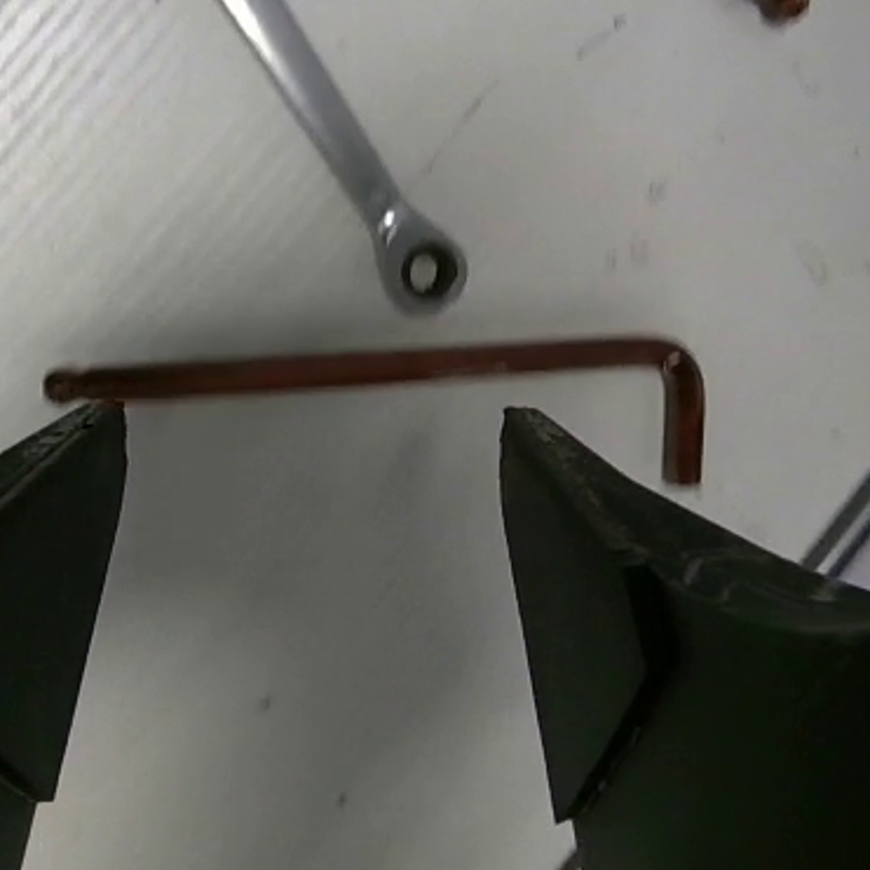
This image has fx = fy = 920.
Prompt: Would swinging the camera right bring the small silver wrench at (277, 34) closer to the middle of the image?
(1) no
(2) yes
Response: 1

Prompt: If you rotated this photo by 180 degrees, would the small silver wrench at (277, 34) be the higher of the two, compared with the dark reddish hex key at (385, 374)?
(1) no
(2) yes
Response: 1

